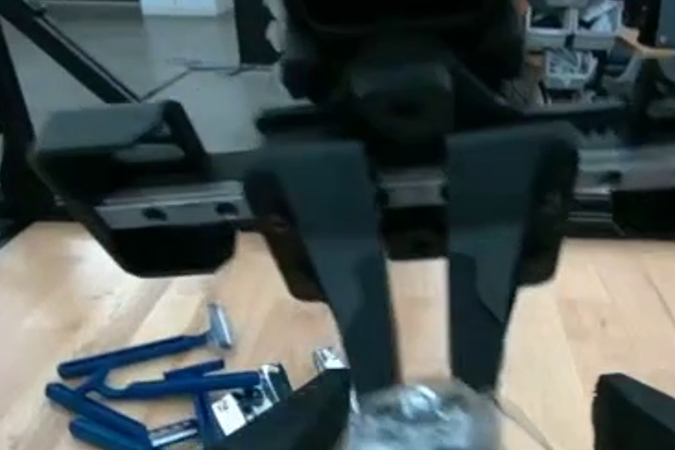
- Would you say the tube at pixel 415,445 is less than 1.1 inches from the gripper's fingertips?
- Yep.
